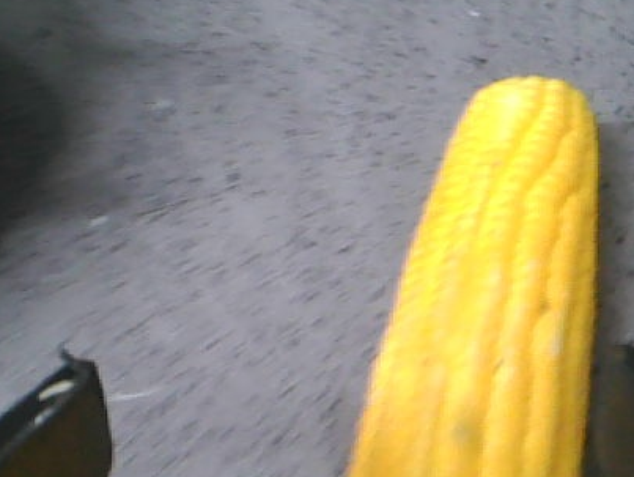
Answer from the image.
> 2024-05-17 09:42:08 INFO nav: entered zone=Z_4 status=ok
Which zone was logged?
Zone Z_4
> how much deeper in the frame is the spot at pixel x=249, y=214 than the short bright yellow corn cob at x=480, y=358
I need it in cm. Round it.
9
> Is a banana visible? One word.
No
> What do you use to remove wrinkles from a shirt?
A clothes iron
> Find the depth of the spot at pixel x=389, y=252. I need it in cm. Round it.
25
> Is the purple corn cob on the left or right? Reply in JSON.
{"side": "right", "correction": "the corn cob is yellow, not purple"}
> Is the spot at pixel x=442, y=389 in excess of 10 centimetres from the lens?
yes
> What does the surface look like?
Grey with dark speckles
